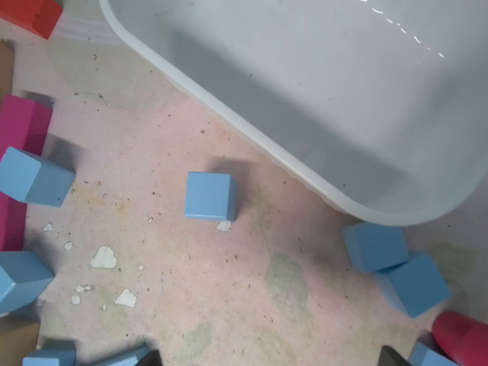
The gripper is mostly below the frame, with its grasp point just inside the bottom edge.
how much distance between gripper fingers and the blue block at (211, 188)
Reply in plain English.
I estimate 10.7 centimetres.
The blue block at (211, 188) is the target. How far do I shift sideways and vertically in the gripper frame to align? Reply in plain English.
You'd move 3.8 centimetres to the left and 3.0 centimetres up.
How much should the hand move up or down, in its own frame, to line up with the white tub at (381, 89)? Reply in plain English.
The up/down move of the end effector in its own frame that lines it up with the white tub at (381, 89) is 8.6 centimetres up.
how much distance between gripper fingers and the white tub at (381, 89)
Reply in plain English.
I estimate 19.8 centimetres.
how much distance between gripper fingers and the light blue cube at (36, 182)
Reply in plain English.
I estimate 19.9 centimetres.
